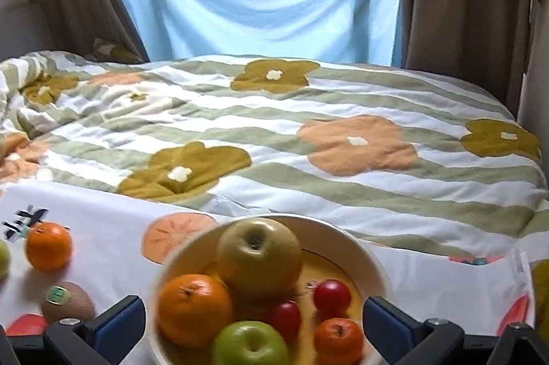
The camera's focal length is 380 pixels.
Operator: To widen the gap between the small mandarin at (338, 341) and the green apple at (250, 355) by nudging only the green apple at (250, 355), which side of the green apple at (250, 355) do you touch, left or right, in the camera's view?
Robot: Right.
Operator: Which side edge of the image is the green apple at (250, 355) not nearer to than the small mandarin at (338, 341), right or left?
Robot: Right.
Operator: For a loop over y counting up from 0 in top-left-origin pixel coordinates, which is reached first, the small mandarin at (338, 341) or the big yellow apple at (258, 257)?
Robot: The big yellow apple.
